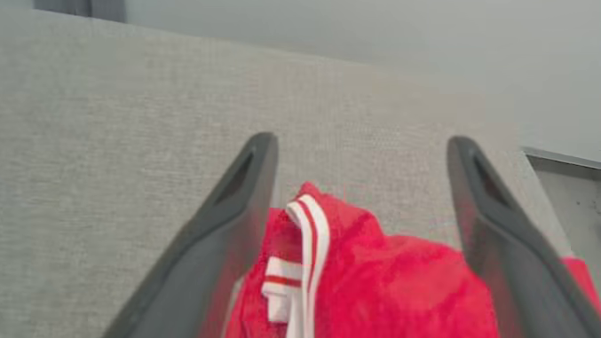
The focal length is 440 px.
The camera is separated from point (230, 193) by 92 millimetres.
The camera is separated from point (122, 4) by 599 millimetres.
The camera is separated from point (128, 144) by 234 millimetres.
